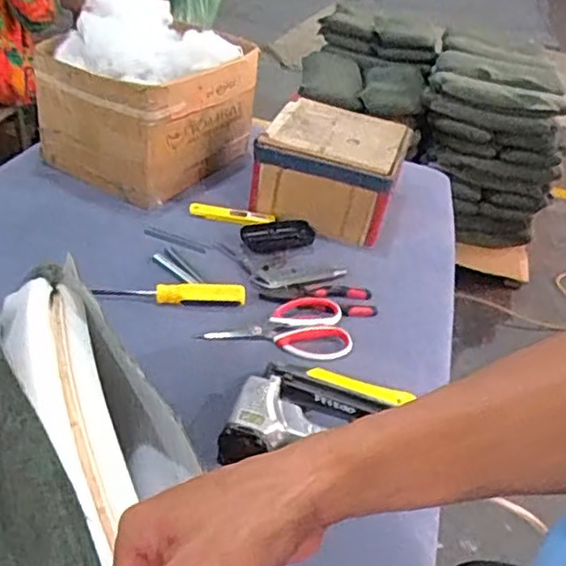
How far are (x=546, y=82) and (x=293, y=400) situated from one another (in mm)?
2026

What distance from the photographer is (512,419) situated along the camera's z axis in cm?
32.6

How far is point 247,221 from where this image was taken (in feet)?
3.385

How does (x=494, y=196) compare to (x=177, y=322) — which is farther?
(x=494, y=196)

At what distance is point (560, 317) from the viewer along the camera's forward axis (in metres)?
2.455

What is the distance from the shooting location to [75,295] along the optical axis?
1.744 feet

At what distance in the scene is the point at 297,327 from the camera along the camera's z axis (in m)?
0.828

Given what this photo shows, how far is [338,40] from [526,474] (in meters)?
2.472

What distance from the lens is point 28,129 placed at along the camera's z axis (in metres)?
2.336

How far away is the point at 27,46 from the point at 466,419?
2.253 metres

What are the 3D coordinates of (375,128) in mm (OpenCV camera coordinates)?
(153, -258, 1089)

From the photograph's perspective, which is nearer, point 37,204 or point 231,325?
point 231,325

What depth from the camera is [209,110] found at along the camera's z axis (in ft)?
3.442

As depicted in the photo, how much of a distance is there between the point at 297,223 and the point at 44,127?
0.451 m

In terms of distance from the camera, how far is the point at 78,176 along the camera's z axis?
42.26 inches

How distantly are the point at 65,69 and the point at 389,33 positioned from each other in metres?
1.923

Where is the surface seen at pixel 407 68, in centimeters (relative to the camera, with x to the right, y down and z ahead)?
(46.2, -79.7, 243.4)

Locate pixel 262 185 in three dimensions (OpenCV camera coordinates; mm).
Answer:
(-31, -151, 999)

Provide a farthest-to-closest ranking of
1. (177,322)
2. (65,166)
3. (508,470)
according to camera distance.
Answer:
1. (65,166)
2. (177,322)
3. (508,470)

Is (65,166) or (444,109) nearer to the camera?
(65,166)

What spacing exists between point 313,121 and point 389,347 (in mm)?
434

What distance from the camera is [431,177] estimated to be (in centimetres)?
126.9

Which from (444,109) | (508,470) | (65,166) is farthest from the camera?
(444,109)
